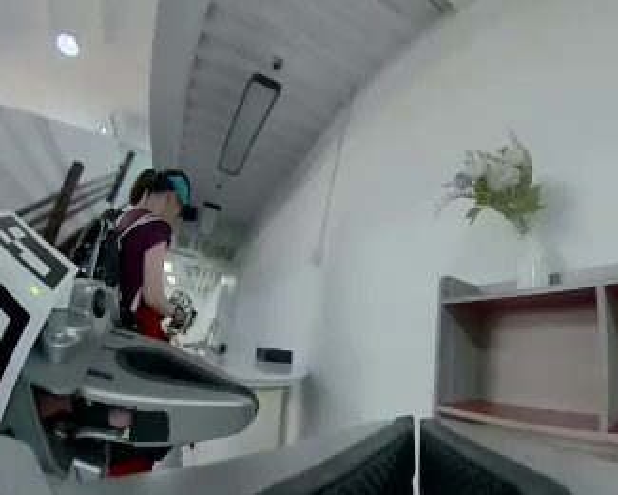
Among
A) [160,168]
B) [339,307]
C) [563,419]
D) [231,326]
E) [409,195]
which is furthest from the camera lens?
[231,326]

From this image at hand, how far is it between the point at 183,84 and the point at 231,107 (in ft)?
1.466

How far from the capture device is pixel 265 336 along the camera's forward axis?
2.235m

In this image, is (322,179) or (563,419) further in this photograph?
(322,179)

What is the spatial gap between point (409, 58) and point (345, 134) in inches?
24.95

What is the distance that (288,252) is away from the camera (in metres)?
2.228

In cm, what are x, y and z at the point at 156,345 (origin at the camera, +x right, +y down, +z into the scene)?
(-11.6, 6.9, 21.2)

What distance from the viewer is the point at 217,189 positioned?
3861 millimetres

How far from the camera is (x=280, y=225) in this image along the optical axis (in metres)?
2.704

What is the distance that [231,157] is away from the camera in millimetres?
2527

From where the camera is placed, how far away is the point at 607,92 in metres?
0.381

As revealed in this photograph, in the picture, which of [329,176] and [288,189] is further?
[288,189]

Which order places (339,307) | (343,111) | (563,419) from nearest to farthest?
(563,419) → (339,307) → (343,111)

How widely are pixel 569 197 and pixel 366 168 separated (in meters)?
1.040

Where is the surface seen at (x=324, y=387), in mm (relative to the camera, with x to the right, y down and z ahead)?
(40, 610, 1202)

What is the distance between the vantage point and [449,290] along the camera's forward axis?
0.547 m

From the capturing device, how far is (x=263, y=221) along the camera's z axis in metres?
3.589

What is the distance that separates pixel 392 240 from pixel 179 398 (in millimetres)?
937

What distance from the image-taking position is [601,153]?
37.9 cm

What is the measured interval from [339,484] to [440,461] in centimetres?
3.8

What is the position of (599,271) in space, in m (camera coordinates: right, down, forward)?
(0.509, 0.033, 0.337)

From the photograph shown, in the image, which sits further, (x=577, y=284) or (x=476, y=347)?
(x=476, y=347)

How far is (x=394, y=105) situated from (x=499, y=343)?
1266 millimetres
